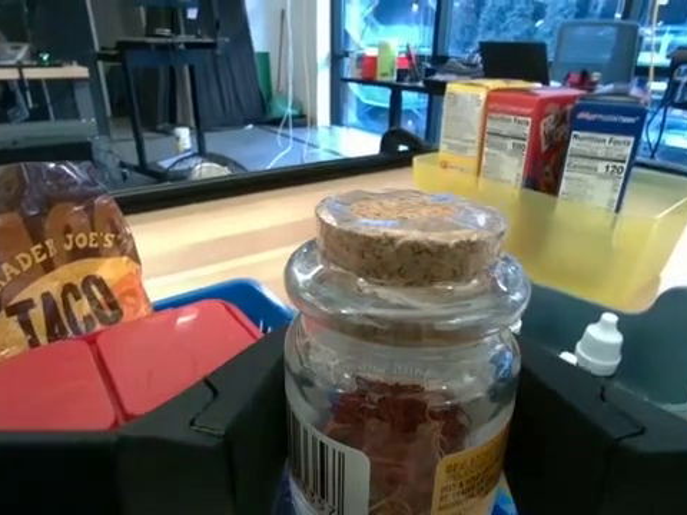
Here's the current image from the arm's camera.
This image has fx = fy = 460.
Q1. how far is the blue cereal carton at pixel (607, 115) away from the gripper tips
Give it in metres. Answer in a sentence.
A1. Distance from the claw tips to the blue cereal carton at pixel (607, 115) is estimated at 0.261 metres.

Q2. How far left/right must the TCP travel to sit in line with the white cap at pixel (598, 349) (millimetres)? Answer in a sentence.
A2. Seen from the wrist camera, the white cap at pixel (598, 349) is offset from the fingertips by 97 millimetres right.

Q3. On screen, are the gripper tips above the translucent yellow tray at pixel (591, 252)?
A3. No.

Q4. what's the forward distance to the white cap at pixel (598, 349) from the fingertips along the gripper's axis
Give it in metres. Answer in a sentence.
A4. Measured along the approach axis, the fingertips are short of the white cap at pixel (598, 349) by 0.073 metres.

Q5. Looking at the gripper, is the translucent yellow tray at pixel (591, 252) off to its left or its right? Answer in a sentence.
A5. In this image, the translucent yellow tray at pixel (591, 252) sits on the gripper's right.

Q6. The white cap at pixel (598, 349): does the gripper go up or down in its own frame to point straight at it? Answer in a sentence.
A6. For pointing at the white cap at pixel (598, 349), the required vertical shift in the gripper's frame is down.

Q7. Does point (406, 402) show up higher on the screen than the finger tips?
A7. No.

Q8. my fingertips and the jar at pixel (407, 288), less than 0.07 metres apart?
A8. Yes.

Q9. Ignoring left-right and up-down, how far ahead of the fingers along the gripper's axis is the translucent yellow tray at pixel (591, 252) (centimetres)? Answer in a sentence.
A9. Moving straight along its axis, the tool tip reaches the level of the translucent yellow tray at pixel (591, 252) after 17.9 centimetres.

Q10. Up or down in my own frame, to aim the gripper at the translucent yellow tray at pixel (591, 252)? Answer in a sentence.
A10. In the gripper frame, the vertical direction toward the translucent yellow tray at pixel (591, 252) is down.

